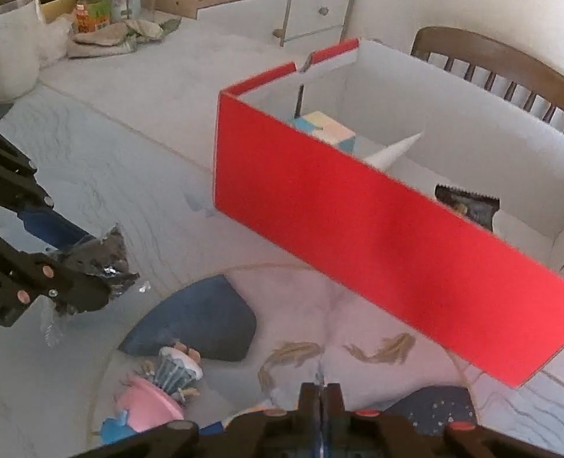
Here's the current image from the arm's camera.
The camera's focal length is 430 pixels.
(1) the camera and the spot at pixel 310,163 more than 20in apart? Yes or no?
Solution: No
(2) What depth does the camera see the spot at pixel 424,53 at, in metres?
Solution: The spot at pixel 424,53 sits about 0.885m away.
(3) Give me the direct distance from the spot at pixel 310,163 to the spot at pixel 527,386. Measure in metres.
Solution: About 0.220m apart.
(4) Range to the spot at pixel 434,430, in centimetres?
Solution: Close to 23.7cm.
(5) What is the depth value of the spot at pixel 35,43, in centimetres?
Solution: Roughly 47.1cm from the viewpoint.
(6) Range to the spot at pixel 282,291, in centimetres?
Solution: I'd say 30.3cm.
